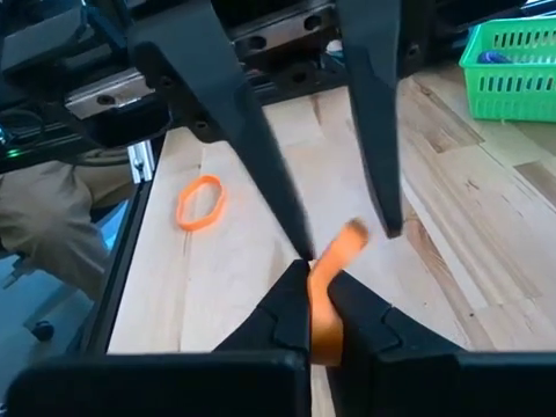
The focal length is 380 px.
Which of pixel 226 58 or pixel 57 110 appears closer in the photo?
pixel 226 58

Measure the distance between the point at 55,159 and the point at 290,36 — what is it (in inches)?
18.17

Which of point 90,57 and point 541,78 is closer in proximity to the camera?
point 90,57

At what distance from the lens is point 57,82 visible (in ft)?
0.433

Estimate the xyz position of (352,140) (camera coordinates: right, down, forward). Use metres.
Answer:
(0.074, -0.067, 0.371)

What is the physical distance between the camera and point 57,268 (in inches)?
35.30

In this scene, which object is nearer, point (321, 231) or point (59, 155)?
point (321, 231)

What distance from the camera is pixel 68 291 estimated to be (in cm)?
141.9

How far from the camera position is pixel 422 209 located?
11.01 inches

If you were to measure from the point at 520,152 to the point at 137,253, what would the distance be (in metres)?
0.327

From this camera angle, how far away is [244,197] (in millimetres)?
339

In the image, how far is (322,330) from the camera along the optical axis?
75 millimetres

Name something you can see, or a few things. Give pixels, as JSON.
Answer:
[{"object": "orange band", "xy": [199, 199]}]

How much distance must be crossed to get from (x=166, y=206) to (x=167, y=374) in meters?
0.335

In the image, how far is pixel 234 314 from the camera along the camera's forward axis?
0.247m

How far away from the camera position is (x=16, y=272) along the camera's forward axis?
1.012 m

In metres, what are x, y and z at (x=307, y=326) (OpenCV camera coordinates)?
(0.005, 0.021, 0.067)

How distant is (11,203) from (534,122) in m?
0.950
